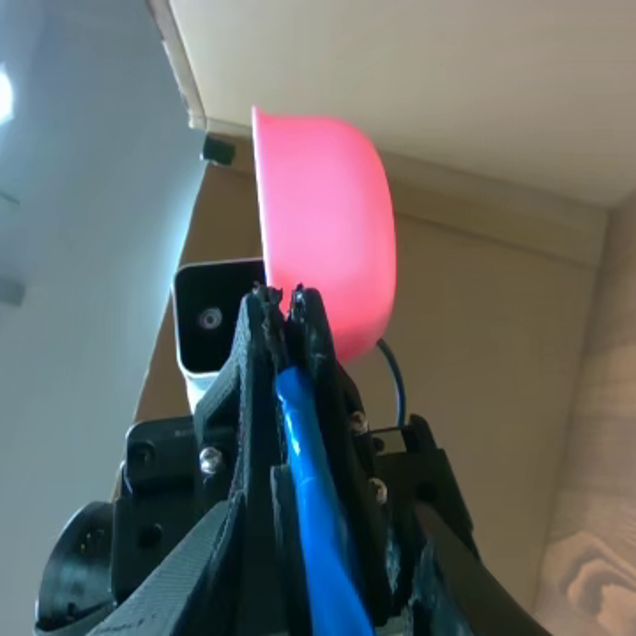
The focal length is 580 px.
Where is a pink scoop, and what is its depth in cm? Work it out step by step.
Location: (327, 237)
Edge pixels: (261, 238), (393, 226)
Size in pixels = sqrt((393 - 261)^2 + (238 - 226)^2) = 133 px
Real size ≈ 3.5 cm
Depth = focal length * real size / size in pixels = 580 * 3.5 / 133 = 15.3 cm
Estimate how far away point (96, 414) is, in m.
2.483
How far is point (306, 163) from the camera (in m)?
0.148
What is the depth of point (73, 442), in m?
2.474
